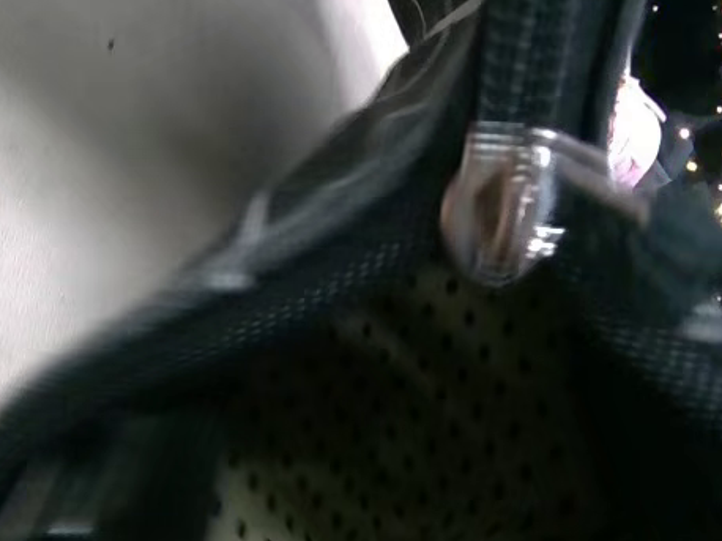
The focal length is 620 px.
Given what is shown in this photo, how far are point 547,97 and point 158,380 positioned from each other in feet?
0.147

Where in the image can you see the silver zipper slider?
(511,202)

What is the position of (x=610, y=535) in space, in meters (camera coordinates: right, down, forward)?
(0.030, 0.032, 0.076)

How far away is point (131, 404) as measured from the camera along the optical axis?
5.9 cm

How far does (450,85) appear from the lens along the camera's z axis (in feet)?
0.195

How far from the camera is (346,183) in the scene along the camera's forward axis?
6.0 cm

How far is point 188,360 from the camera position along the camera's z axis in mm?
58

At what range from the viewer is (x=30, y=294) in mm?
103

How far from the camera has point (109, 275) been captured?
0.378ft

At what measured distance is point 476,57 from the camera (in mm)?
58

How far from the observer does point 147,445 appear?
0.059 metres

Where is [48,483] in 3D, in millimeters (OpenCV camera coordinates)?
(-29, 20, 55)
